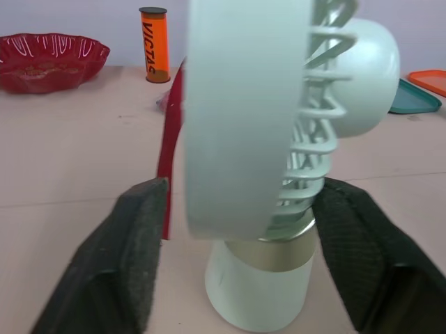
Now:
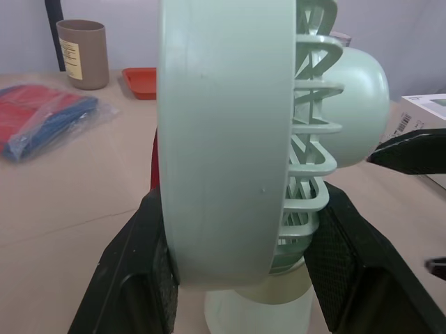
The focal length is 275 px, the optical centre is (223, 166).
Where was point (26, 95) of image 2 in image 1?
hidden
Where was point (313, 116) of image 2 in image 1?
moved
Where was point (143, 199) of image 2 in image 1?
on the gripper
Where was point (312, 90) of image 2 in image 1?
moved
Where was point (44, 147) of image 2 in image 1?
hidden
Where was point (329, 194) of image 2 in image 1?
on the gripper
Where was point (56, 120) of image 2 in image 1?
hidden
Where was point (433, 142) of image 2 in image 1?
out of view
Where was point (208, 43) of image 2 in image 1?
out of view
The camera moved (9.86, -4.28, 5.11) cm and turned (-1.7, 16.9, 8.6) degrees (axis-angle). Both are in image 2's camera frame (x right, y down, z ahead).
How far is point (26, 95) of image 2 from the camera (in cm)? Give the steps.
In image 1: hidden, so can't triangulate
Estimated depth ≈ 38.0 cm
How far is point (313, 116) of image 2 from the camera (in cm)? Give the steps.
In image 1: it moved, so can't triangulate
Estimated depth ≈ 7.3 cm
